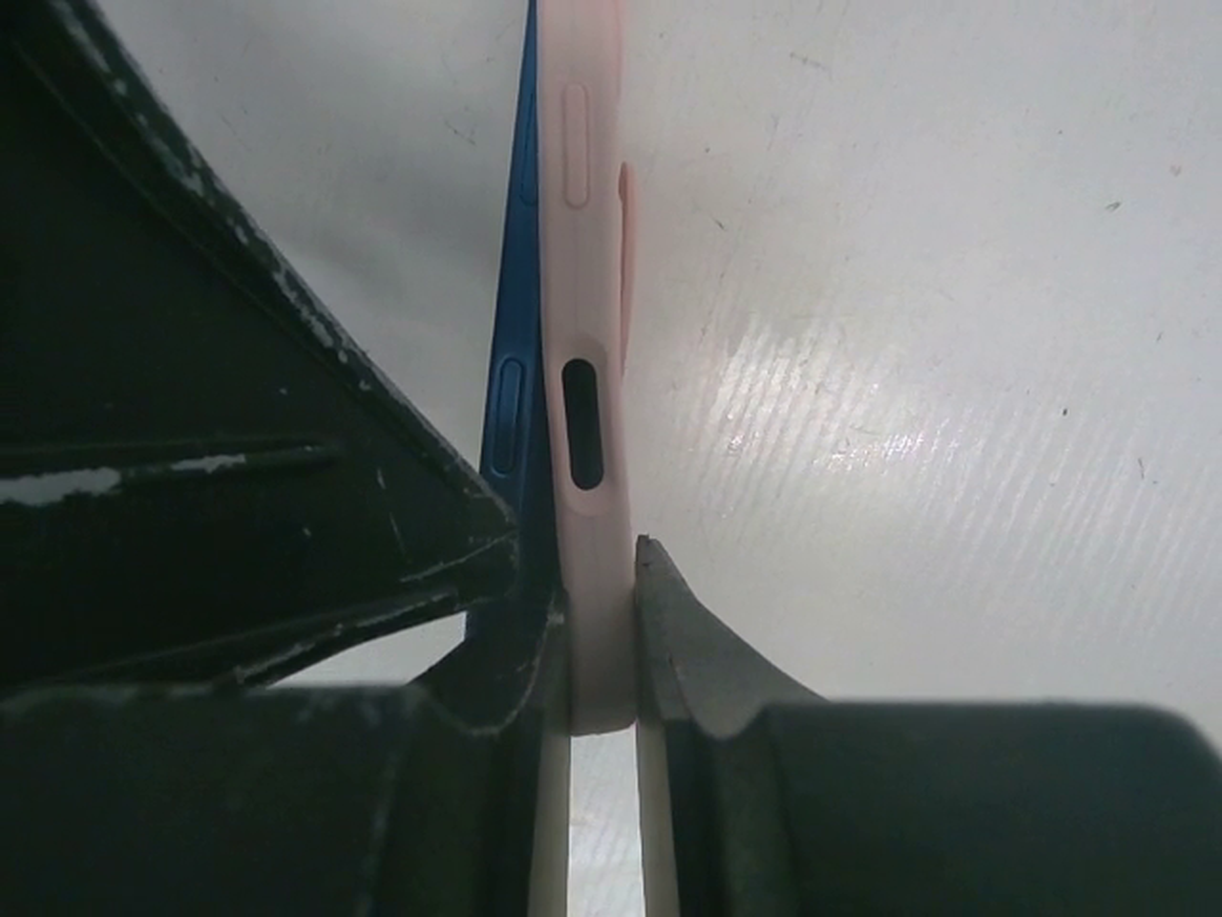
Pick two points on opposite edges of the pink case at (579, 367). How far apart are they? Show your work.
Physical size ~ 1.1 cm
Edges: (547, 368), (622, 366)
Apparent size = sqrt((622 - 547)**2 + (368 - 366)**2) = 75 px
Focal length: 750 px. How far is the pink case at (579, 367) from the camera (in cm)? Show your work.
Depth = focal length * physical size / apparent size = 750 * 1.1 / 75 = 11.0 cm
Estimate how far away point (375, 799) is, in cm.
3.5
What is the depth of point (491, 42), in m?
0.18
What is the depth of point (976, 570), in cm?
20.2
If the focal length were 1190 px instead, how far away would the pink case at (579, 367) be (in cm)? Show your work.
Depth = focal length * physical size / apparent size = 1190 * 1.1 / 75 = 17.5 cm
